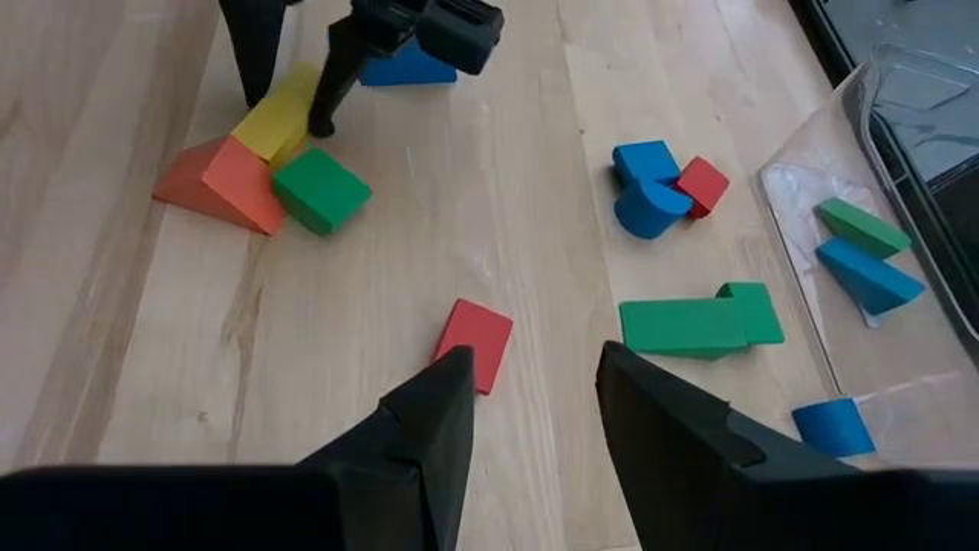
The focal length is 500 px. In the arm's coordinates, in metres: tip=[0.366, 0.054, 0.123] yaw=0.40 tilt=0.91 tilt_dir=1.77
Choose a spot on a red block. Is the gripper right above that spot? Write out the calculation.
Red block: pixel (478, 328)
Spot straight below the gripper: (443, 466)
Error right in the image: about 0.010 m
Error up in the image: about 0.059 m
Image right, in the arm's axes = (cos(yaw), sin(yaw)) = (cos(0.40), sin(0.40)) = (0.921, 0.389)
Image up, in the arm's axes = (-sin(yaw), cos(yaw)) = (-0.389, 0.921)
Move = error right * image right + error up * image up = 0.010 * (0.921, 0.389) + 0.059 * (-0.389, 0.921) = (-0.014, 0.058) m
Target = tip + move = (0.366, 0.054) + (-0.014, 0.058) = (0.352, 0.112) m
Distance to move = sqrt((-0.014)^2 + 0.058^2) = 0.060 m
Lined up (within 0.02 m)? 0.060 >= 0.02, so no
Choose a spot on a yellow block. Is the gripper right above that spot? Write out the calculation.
Yellow block: pixel (269, 130)
Spot straight below the gripper: (443, 466)
Error right in the image: about -0.102 m
Error up in the image: about 0.153 m
Image right, in the arm's axes = (cos(yaw), sin(yaw)) = (cos(0.40), sin(0.40)) = (0.921, 0.389)
Image up, in the arm's axes = (-sin(yaw), cos(yaw)) = (-0.389, 0.921)
Move = error right * image right + error up * image up = -0.102 * (0.921, 0.389) + 0.153 * (-0.389, 0.921) = (-0.153, 0.101) m
Target = tip + move = (0.366, 0.054) + (-0.153, 0.101) = (0.213, 0.155) m
Distance to move = sqrt((-0.153)^2 + 0.101^2) = 0.183 m
Lined up (within 0.02 m)? 0.183 >= 0.02, so no
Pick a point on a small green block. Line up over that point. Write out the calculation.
Small green block: pixel (321, 192)
Spot straight below the gripper: (443, 466)
Error right in the image: about -0.071 m
Error up in the image: about 0.118 m
Image right, in the arm's axes = (cos(yaw), sin(yaw)) = (cos(0.40), sin(0.40)) = (0.921, 0.389)
Image up, in the arm's axes = (-sin(yaw), cos(yaw)) = (-0.389, 0.921)
Move = error right * image right + error up * image up = -0.071 * (0.921, 0.389) + 0.118 * (-0.389, 0.921) = (-0.111, 0.081) m
Target = tip + move = (0.366, 0.054) + (-0.111, 0.081) = (0.255, 0.135) m
Distance to move = sqrt((-0.111)^2 + 0.081^2) = 0.137 m
Lined up to begin with (within 0.02 m)? 0.137 >= 0.02, so no
